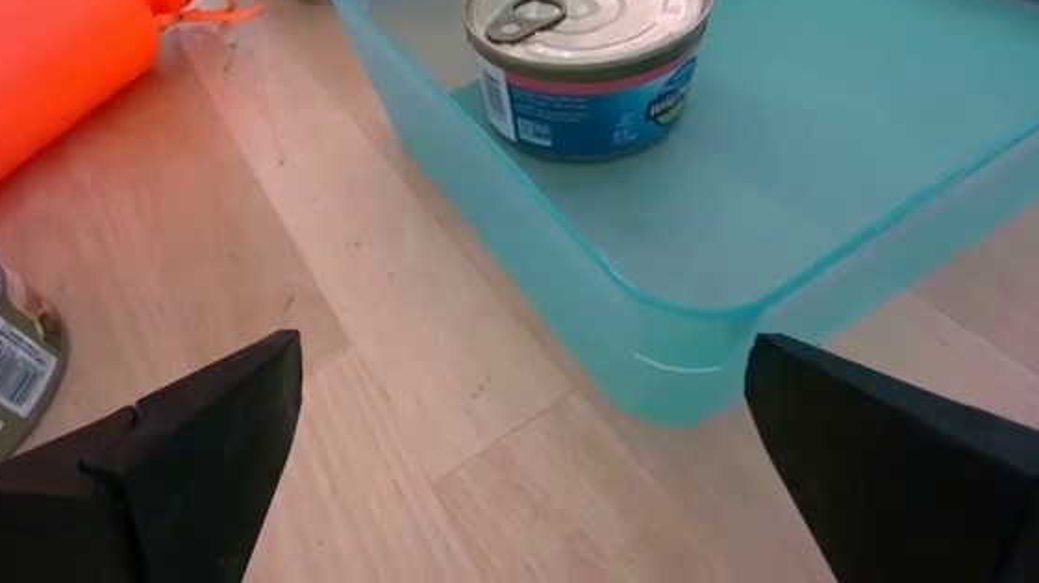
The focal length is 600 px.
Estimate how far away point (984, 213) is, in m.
0.17
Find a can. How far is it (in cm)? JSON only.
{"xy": [586, 43], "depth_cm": 19.5}
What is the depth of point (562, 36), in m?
0.20
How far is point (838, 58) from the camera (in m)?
0.23
